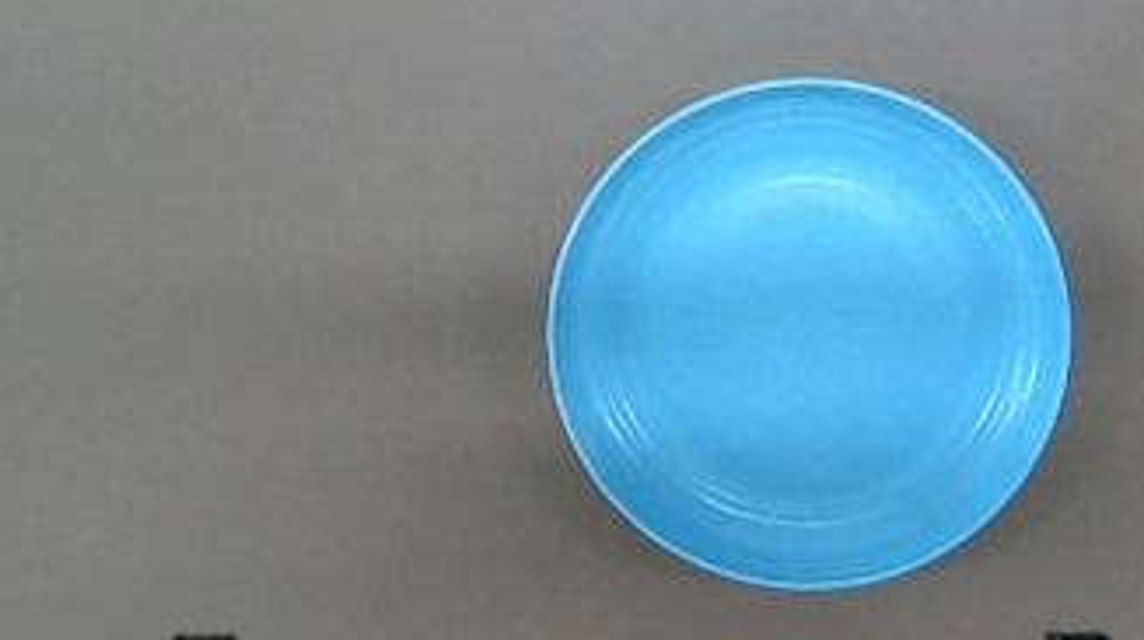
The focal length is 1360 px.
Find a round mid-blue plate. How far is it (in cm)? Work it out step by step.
Location: (809, 295)
Edge pixels: (551, 335), (1068, 335)
Apparent size = 1068 - 551 = 517 px
Physical size ≈ 19.4 cm
Depth = focal length × physical size / apparent size = 1360 × 19.4 / 517 = 51.0 cm
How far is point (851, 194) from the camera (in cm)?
52.1
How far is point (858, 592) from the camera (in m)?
0.545
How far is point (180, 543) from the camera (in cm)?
55.3
